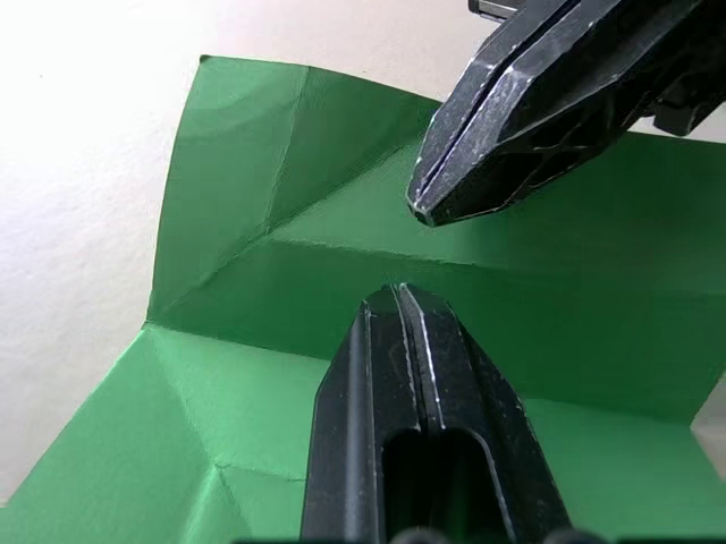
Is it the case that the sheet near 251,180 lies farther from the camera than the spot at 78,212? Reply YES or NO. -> NO
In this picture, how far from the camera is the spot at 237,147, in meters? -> roughly 0.113 meters
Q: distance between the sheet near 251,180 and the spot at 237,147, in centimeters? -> roughly 0.9 centimeters
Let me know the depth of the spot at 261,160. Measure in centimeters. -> roughly 11.3 centimeters
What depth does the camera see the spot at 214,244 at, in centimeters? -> roughly 11.2 centimeters
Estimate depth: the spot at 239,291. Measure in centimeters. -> roughly 11.2 centimeters
